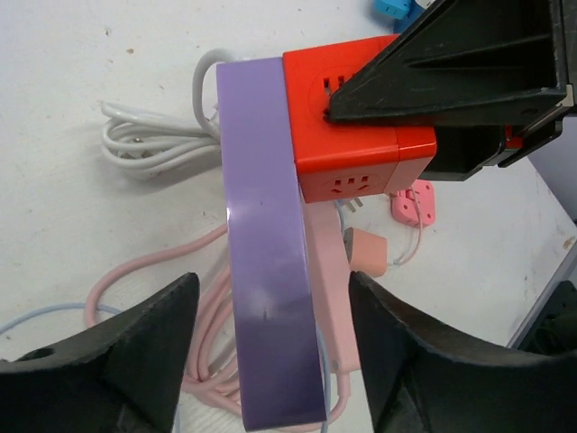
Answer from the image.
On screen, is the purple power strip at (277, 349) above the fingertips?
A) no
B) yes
A
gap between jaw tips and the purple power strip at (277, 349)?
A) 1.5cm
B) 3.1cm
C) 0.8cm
B
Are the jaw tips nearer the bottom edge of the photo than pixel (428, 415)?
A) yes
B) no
B
